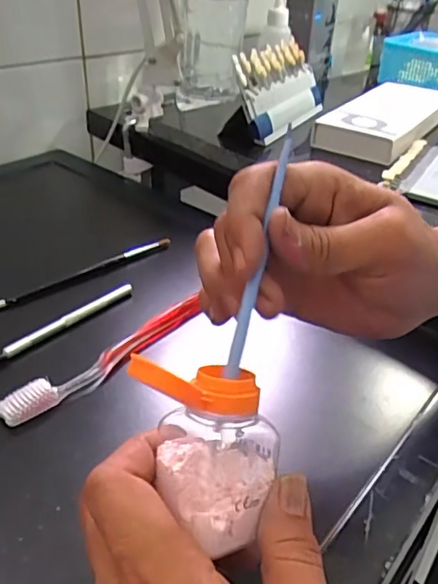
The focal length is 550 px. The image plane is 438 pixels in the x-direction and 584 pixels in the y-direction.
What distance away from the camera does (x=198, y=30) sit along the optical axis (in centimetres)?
70.6

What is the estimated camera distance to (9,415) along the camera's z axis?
1.154ft

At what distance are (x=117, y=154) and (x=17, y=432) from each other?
0.420 metres

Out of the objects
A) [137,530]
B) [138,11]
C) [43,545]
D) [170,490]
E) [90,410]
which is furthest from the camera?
[138,11]

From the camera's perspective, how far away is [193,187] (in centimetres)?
60.3

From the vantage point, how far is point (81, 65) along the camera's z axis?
71.8 cm

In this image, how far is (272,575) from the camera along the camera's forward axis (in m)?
0.204

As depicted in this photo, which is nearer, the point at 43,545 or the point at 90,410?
the point at 43,545

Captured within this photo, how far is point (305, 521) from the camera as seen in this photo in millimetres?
223

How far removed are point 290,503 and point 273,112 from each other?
1.524 ft

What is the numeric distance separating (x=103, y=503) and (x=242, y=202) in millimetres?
134

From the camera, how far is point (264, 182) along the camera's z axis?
25.1 cm

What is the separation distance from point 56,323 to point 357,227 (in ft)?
0.848

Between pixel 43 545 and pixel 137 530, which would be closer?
pixel 137 530

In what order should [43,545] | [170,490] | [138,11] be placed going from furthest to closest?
[138,11] → [43,545] → [170,490]

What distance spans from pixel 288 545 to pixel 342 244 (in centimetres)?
13.0

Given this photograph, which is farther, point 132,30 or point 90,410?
point 132,30

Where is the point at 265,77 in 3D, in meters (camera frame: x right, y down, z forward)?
(0.050, -0.230, 0.585)

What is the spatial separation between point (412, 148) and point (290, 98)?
0.155m

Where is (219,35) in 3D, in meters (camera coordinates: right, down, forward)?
(0.001, -0.339, 0.721)

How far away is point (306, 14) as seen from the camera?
2.443 ft

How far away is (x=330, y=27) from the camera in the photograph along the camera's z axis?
78.2cm

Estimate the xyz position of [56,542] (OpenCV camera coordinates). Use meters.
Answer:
(-0.088, 0.136, 0.307)
